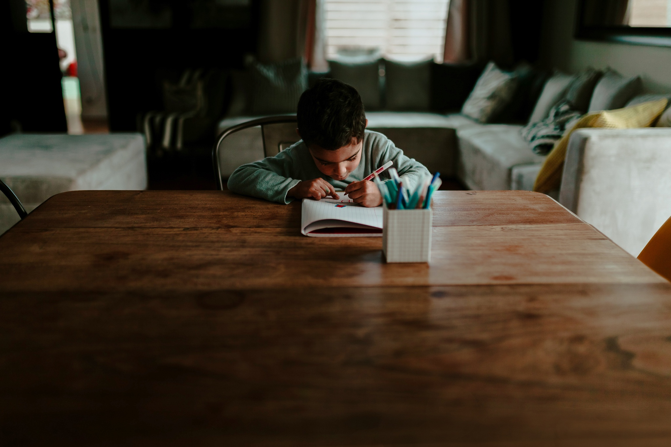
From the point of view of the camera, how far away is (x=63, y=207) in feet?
3.65

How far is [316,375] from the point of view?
0.55 m

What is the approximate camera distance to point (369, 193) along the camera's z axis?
1069 mm

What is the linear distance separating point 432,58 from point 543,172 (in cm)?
232

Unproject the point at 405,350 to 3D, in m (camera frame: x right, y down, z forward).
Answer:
(0.08, 0.14, 0.59)

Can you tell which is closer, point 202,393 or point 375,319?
point 202,393

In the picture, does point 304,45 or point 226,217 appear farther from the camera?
point 304,45

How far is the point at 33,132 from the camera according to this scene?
4.64 meters

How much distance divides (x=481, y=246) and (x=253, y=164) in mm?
620

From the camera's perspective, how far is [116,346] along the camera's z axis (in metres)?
0.60

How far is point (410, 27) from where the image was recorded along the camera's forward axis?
464 centimetres

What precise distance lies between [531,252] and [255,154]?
296cm

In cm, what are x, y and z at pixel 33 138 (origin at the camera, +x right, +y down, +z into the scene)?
(-173, -49, 300)

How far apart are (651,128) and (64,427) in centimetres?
222

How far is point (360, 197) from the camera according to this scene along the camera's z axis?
107 cm

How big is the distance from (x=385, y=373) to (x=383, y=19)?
4.50 meters

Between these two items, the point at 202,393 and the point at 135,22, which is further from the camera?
the point at 135,22

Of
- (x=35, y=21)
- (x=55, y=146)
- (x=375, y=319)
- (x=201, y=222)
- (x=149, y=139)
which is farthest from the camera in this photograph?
(x=35, y=21)

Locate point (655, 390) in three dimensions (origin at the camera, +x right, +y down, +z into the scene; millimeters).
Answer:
(326, 170, 532)

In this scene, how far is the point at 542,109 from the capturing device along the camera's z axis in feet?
10.8

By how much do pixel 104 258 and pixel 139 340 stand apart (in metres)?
0.28

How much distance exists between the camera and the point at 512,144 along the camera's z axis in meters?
3.04

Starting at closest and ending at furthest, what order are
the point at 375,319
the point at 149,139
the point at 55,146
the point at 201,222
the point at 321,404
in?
the point at 321,404 < the point at 375,319 < the point at 201,222 < the point at 55,146 < the point at 149,139
